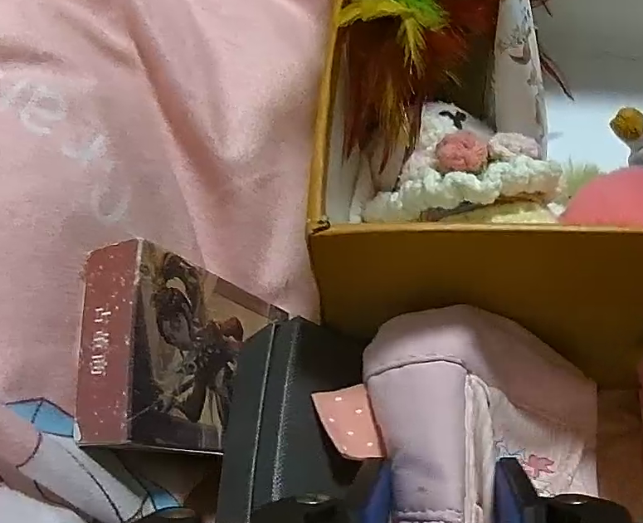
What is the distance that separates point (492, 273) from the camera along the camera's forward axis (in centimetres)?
16.0

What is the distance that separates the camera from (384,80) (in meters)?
0.210

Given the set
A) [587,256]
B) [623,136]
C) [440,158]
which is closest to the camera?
[587,256]

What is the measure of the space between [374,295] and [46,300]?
0.309 ft

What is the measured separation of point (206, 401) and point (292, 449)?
0.035 metres

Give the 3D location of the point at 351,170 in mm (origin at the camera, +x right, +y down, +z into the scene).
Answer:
(9, -30, 206)

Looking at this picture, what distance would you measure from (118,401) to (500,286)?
0.109 m

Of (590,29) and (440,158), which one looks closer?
(440,158)

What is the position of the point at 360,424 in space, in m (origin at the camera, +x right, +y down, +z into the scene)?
(0.010, 0.044, 0.166)

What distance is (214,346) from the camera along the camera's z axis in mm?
195

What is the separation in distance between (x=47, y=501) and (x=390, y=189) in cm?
15.4

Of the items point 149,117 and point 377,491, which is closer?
point 377,491

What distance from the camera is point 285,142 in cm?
25.8

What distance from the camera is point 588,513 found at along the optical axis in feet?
0.297

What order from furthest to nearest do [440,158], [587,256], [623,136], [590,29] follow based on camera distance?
[590,29] → [623,136] → [440,158] → [587,256]

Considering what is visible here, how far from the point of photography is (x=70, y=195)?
0.181m

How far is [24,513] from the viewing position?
129 millimetres

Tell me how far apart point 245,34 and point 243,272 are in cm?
11.5

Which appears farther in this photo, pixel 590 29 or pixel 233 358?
pixel 590 29

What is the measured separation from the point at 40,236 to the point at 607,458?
21.0cm

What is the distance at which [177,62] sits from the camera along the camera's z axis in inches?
9.56

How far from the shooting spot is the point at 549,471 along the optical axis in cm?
17.5

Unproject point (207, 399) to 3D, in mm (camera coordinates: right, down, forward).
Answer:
(-36, 41, 186)
